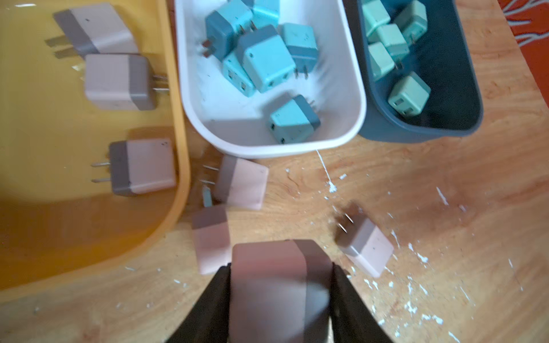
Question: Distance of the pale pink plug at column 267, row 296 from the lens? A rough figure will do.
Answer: 68mm

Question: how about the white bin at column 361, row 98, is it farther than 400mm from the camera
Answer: no

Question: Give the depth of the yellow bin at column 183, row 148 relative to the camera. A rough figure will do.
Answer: 130mm

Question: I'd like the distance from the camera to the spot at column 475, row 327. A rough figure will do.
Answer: 239mm

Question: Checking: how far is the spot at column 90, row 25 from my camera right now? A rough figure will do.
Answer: 165mm

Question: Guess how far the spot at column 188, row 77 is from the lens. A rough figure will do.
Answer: 142mm

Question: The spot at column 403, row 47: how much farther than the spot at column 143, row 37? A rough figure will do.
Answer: 70mm

